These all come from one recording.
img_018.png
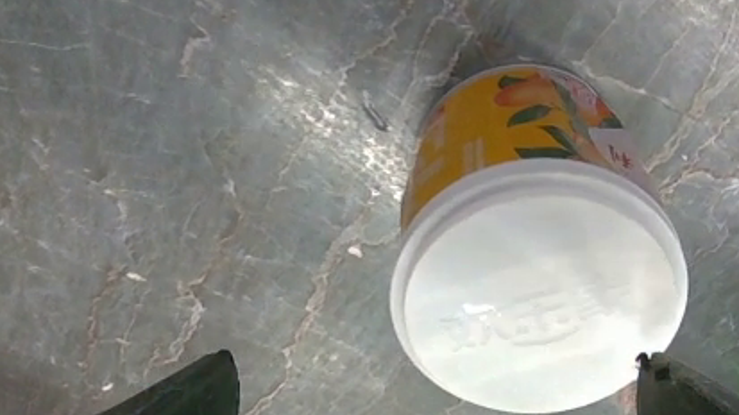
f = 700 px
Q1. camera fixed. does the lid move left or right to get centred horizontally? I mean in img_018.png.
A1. Left

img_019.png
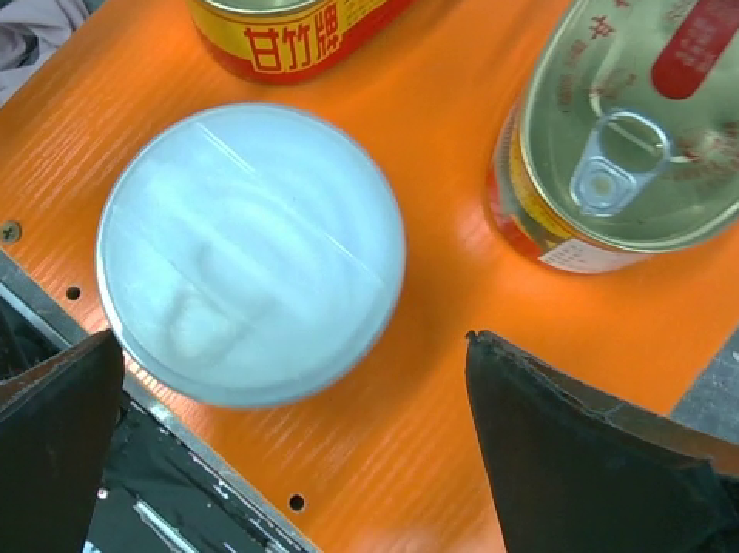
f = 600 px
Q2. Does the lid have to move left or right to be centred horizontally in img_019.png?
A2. Right

